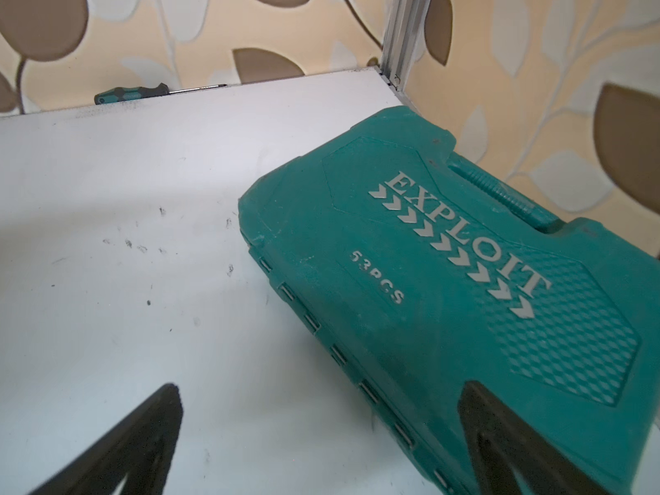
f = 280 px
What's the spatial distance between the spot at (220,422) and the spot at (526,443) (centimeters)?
They're about 16.6 cm apart.
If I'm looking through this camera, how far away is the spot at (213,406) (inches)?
Its depth is about 7.0 in.
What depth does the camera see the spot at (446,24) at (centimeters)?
The depth is 32.8 cm.
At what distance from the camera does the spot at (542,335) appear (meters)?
Maybe 0.160 m.
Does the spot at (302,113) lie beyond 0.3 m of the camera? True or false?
true
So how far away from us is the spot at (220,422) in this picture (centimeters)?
17.3 cm, roughly.
